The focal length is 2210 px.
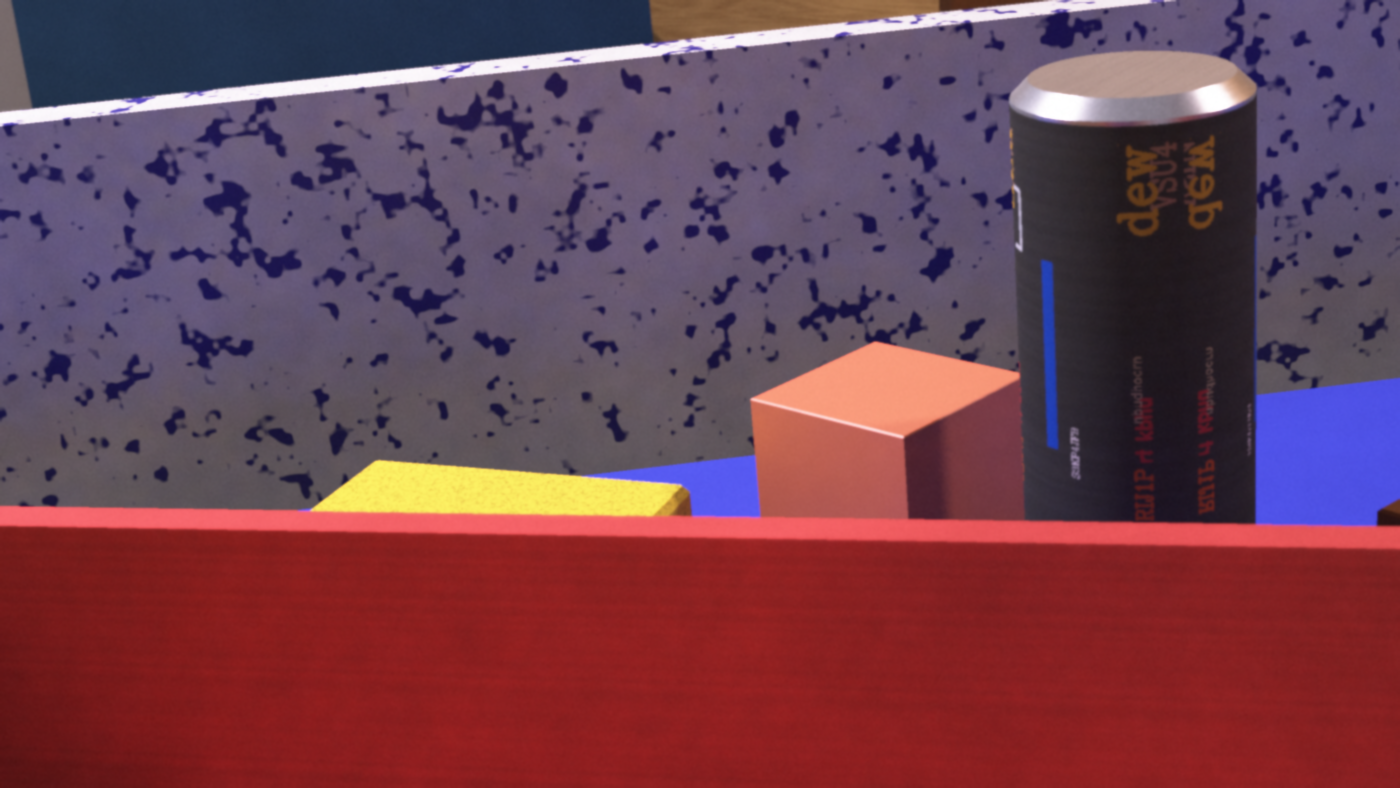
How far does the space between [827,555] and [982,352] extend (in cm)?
33.5

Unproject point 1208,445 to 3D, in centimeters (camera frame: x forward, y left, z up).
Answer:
(48.5, -11.2, -1.1)

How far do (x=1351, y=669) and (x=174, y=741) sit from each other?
236mm

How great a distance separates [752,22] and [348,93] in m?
2.397

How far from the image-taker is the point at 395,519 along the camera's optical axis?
0.434 m

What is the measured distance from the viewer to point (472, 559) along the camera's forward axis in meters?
0.427

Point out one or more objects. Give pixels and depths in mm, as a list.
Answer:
- can (1136, 288): 470 mm

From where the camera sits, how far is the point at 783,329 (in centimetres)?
72.3

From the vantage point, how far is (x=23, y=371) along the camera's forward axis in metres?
0.701

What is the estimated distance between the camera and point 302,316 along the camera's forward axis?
70.5 cm

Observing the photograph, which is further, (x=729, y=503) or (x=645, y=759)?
(x=729, y=503)

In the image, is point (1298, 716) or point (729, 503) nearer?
point (1298, 716)

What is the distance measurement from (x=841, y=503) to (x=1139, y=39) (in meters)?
0.237

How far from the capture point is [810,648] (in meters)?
0.417

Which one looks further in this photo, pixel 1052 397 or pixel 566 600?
pixel 1052 397

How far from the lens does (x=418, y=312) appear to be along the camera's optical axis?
0.708 meters

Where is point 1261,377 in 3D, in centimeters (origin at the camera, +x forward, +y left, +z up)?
(74.7, -19.0, 0.6)

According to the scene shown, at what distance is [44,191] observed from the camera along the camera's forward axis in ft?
2.239
